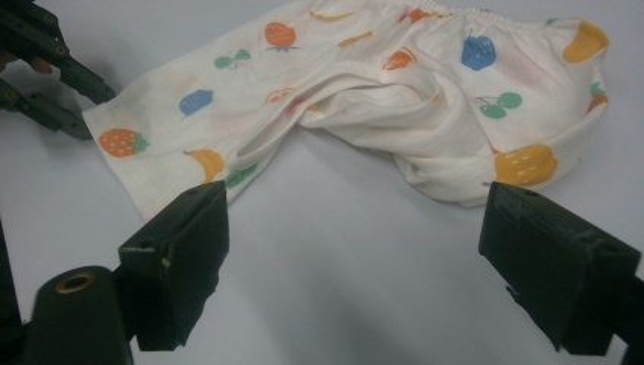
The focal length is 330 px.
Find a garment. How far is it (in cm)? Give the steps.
Pixel: (395, 84)
Edge pixels: (84, 116), (606, 94)
Size in the image = sqrt((606 - 84)^2 + (116 - 94)^2) = 522 px
Physical size: about 34.3 cm
Depth = focal length * physical size / size in the image = 330 * 34.3 / 522 = 21.7 cm
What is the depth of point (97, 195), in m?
0.213
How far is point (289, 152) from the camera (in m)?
0.211
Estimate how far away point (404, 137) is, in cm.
17.7
